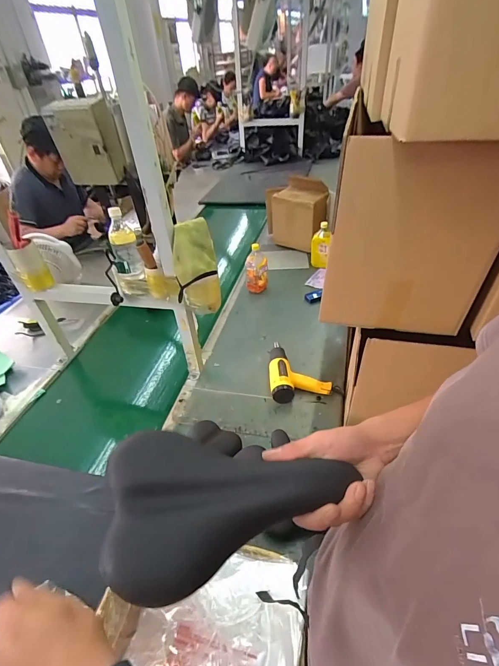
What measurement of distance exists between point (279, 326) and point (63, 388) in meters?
0.857

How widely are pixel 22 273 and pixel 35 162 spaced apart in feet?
4.737

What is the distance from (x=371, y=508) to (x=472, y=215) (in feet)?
1.927

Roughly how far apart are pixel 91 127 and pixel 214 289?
4.119 ft

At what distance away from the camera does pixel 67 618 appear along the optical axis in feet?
0.882

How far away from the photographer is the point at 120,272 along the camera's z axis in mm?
1002

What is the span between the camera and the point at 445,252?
702 millimetres

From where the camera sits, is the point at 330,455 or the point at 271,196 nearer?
the point at 330,455

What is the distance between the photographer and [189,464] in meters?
0.312

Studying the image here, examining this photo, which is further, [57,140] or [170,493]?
[57,140]

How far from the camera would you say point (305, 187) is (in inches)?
73.57

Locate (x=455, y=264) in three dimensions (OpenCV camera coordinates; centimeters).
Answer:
(41.0, -12.1, 70.7)

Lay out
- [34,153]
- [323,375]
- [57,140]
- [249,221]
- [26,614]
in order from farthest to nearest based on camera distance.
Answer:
1. [249,221]
2. [34,153]
3. [57,140]
4. [323,375]
5. [26,614]

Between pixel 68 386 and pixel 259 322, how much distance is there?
0.777m

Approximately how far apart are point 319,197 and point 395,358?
4.001ft

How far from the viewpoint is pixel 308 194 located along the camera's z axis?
1.810 metres

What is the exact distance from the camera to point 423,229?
2.258ft

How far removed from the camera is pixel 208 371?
1.189m

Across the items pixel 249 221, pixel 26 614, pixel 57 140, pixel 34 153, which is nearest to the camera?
pixel 26 614

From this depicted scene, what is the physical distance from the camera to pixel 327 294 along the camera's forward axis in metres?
0.775

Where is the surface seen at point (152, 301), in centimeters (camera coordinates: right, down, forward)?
(-29.5, -7.3, 105.5)

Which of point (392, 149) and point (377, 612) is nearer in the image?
point (377, 612)

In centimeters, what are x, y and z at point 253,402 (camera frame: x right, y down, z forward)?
(1.1, 24.0, 105.9)
